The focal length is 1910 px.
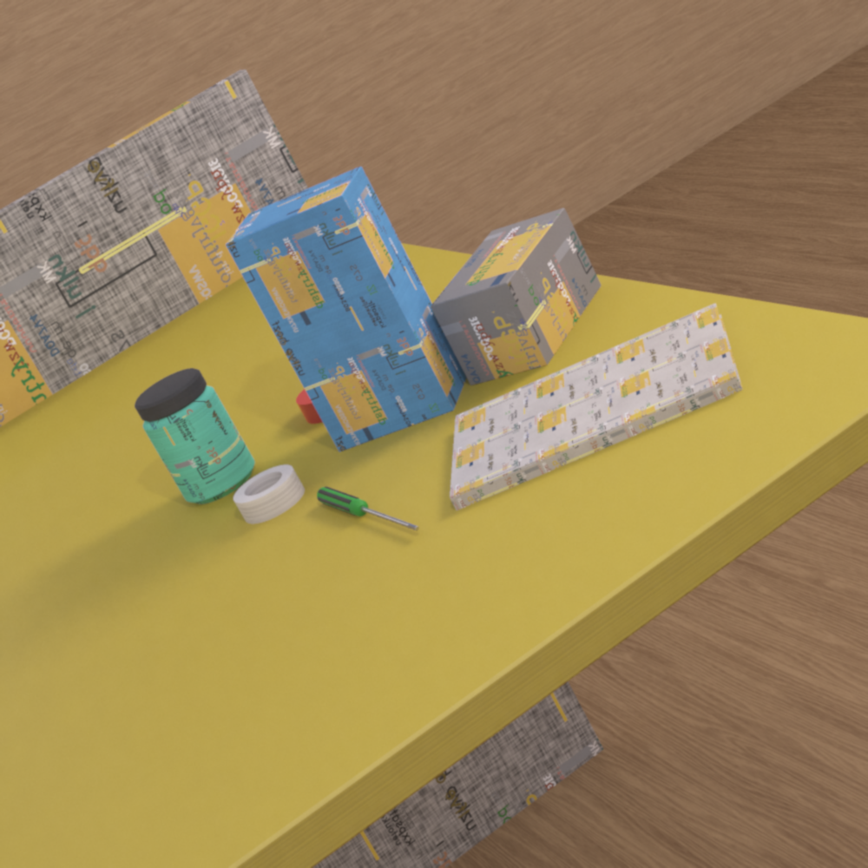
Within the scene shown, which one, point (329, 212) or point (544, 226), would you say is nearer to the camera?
point (329, 212)

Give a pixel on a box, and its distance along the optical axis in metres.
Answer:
(516, 298), 1.416 metres

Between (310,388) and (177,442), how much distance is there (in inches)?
4.61

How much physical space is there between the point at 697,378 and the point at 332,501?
0.933 ft

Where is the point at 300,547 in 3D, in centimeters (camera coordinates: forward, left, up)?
(134.4, 9.4, -8.0)

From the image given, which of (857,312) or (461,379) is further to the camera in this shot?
(857,312)

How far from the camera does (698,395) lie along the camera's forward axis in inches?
48.59

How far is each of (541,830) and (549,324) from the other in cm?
103.2

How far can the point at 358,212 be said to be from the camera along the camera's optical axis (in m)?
1.395

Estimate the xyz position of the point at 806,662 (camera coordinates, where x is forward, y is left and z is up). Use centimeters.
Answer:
(236.4, -46.2, -28.4)

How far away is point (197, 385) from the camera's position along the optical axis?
1.488 m

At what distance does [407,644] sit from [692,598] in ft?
5.089

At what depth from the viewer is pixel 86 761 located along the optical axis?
1.197 m

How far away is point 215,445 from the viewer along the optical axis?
149.3cm

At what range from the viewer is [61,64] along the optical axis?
3.924 m

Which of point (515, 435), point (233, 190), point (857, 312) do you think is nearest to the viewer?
point (515, 435)

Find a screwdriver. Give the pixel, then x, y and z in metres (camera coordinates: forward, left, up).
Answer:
(354,505), at (1.335, 0.056, -0.050)

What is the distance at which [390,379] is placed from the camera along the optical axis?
143.9cm

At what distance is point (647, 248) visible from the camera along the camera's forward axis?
4021 mm
